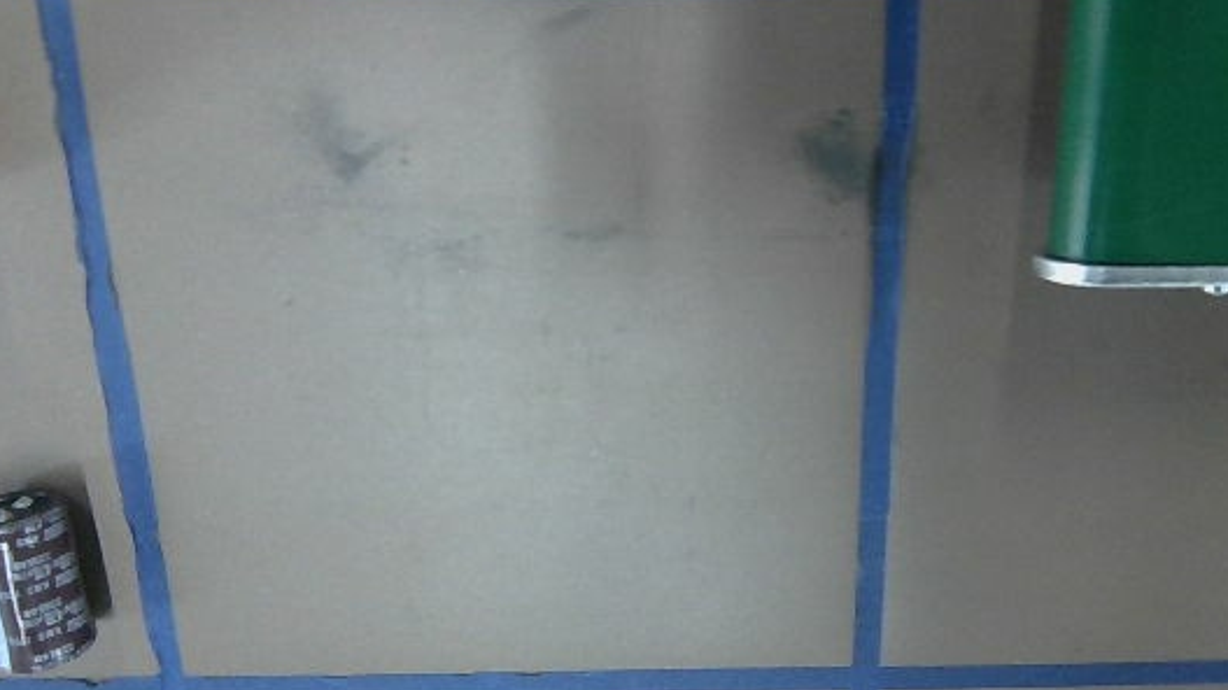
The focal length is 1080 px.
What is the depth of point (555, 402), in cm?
34.7
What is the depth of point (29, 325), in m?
0.33
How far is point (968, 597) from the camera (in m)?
0.38
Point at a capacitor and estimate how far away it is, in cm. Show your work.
Location: (17, 534)
Opposite edges: (8, 495), (51, 667)
Apparent size = √((51 - 8)² + (667 - 495)²) = 177 px
Physical size ≈ 5.6 cm
Distance from the camera = focal length · physical size / apparent size = 1080 · 5.6 / 177 = 34.2 cm
